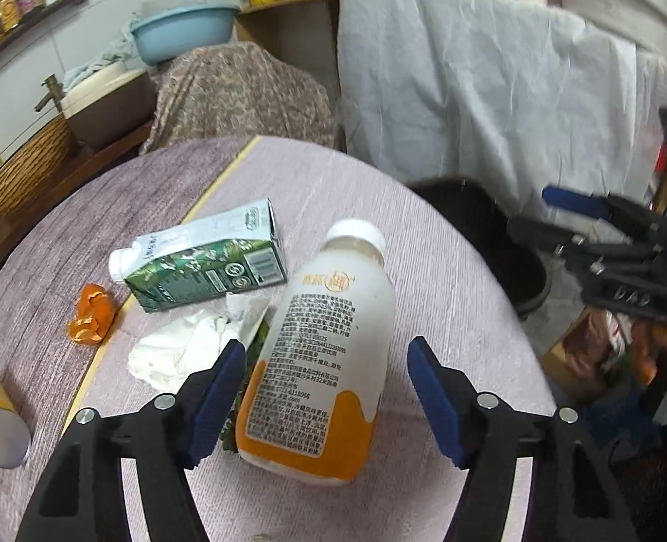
[request] Between the surface at 254,177 and the plastic bottle near 321,353, how far is it in cm?
[reply] 24.1 cm.
[request] Between the cloth-covered tabletop near 447,280 and the crumpled white tissue near 180,353, how far is it in cm?
[reply] 18.5 cm.
[request] Between the surface at 501,232 and the surface at 466,457, how far is it in cm?
[reply] 50.3 cm.
[request] Between the surface at 186,451 and the surface at 285,321, how far is it in cm?
[reply] 7.5 cm.
[request] Between the surface at 526,143 and the surface at 464,288, how far is it in cm?
[reply] 38.2 cm.
[request] I'm trying to figure out if the plastic bottle near 321,353 or the cloth-covered tabletop near 447,280 is closer to the camera. Which?
[reply] The plastic bottle.
[request] Report the depth value at the crumpled white tissue near 180,353. Give it in cm.
[reply] 16.5 cm.
